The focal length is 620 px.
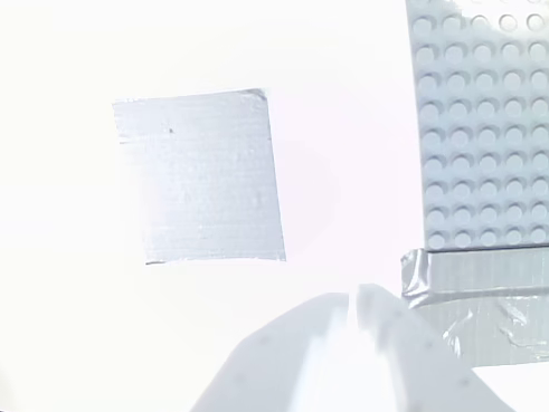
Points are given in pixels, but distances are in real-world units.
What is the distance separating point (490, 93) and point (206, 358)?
0.139 metres

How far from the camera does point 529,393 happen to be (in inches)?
7.80

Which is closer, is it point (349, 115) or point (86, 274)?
point (349, 115)

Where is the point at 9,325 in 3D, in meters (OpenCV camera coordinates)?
(-0.120, 0.055, 0.245)

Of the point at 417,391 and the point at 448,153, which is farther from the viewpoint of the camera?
the point at 448,153

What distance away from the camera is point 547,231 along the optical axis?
6.78 inches

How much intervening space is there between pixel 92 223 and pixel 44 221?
0.074ft

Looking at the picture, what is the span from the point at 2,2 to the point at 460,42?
15.1 cm

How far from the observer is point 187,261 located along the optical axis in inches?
8.14

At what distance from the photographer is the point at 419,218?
181 mm

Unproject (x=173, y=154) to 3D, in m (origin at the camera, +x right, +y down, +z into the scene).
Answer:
(-0.032, -0.016, 0.191)

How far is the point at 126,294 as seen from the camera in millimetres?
219

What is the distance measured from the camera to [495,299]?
0.186m

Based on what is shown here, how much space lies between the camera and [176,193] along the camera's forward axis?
0.197 metres

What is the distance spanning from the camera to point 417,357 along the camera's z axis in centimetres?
8.8

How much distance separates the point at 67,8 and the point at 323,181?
0.100m

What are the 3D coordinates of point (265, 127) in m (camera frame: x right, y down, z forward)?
(-0.003, -0.023, 0.181)

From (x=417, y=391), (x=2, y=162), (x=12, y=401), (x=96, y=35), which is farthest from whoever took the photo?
(x=12, y=401)

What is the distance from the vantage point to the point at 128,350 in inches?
9.10

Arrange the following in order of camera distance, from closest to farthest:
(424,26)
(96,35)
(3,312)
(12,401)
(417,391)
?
(417,391) < (424,26) < (96,35) < (3,312) < (12,401)

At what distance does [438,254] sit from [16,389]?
213 millimetres

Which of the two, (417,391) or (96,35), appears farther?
(96,35)

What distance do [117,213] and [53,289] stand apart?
0.052 m
